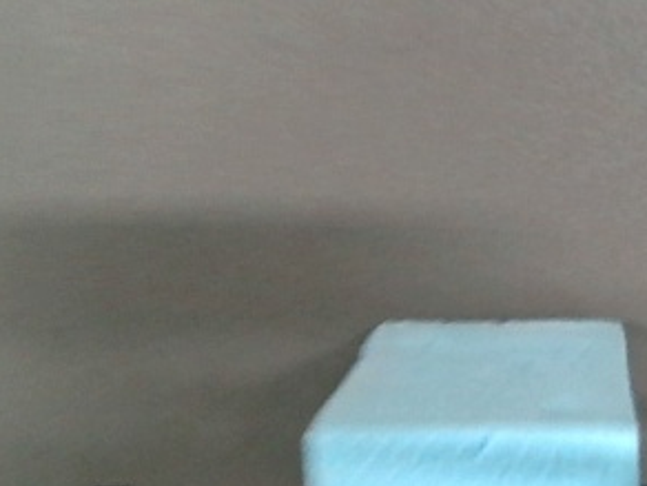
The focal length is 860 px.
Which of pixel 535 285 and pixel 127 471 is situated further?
pixel 127 471

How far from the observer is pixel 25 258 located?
0.743 feet

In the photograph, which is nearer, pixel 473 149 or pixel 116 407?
pixel 473 149

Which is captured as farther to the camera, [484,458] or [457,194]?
[457,194]

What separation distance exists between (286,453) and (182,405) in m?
0.029

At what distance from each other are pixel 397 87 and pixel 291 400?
8.3 cm

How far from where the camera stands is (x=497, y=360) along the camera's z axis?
0.177 meters

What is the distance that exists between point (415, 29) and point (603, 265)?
72mm

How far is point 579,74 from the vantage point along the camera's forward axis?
0.193 metres

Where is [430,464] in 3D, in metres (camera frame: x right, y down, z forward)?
(0.018, 0.037, 0.143)

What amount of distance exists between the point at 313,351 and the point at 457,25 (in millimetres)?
87

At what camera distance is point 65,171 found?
8.66 inches

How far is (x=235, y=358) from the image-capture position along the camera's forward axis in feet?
0.728

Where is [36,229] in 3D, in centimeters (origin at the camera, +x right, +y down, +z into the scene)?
(-7.1, -0.4, 22.5)

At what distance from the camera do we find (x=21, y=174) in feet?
0.729

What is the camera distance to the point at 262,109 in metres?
0.208

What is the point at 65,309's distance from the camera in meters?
0.227

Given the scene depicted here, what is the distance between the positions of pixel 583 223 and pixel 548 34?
0.148 feet

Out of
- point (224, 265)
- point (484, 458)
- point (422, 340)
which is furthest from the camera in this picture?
point (224, 265)

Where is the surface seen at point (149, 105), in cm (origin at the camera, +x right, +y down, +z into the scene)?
(-4.1, -3.3, 21.3)

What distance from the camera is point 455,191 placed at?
204 mm

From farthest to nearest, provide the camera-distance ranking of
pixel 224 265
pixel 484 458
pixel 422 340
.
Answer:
pixel 224 265, pixel 422 340, pixel 484 458

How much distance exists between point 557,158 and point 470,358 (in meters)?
0.053
